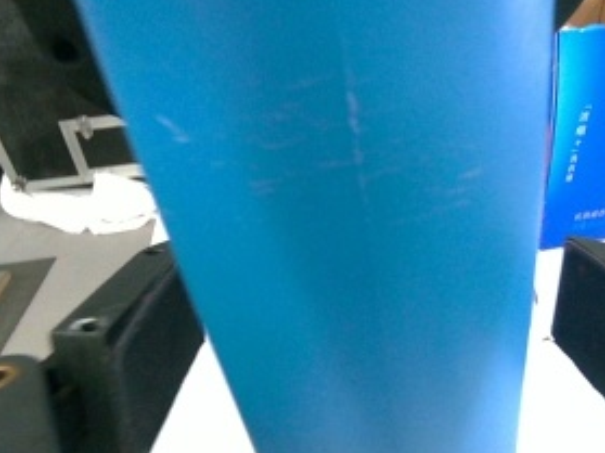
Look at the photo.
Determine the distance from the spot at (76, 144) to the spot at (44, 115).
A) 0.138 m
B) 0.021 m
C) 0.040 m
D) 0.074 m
A
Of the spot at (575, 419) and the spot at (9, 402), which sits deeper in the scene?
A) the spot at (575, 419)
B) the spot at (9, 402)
A
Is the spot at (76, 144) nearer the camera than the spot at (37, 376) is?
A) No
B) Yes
A
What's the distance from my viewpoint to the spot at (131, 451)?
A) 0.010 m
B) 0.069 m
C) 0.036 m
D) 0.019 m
B
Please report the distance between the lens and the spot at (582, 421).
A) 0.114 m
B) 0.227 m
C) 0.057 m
B
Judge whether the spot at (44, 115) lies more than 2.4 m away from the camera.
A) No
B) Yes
A
